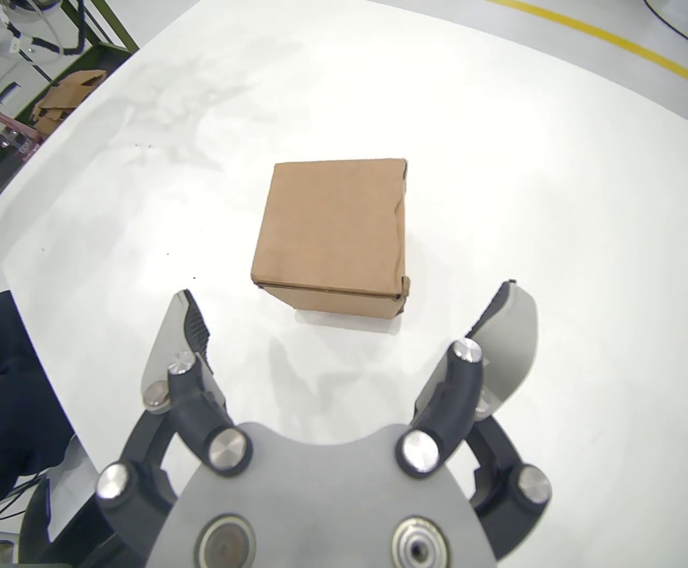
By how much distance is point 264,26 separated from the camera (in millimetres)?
350

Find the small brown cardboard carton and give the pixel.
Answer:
[334, 237]

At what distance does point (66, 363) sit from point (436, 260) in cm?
36.9

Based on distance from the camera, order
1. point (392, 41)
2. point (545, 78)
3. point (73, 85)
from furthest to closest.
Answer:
point (73, 85) → point (392, 41) → point (545, 78)

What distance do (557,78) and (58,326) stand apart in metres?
0.590

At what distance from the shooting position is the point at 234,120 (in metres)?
0.301

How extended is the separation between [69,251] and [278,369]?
0.958 feet

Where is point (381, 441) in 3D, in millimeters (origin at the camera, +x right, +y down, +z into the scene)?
(12, 41, 61)

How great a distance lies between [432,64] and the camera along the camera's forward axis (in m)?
0.275

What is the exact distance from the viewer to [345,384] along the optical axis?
0.194 meters

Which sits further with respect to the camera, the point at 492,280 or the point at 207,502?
the point at 492,280

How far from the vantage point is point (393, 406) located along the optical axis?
0.184 meters

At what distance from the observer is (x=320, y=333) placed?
21.0 cm

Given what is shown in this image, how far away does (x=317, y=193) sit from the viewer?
0.507 feet

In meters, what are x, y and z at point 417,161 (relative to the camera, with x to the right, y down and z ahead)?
(0.080, -0.107, 0.242)

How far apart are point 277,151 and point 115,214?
20.2 cm

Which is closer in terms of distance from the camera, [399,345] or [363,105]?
[399,345]

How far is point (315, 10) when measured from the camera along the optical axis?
34.3cm
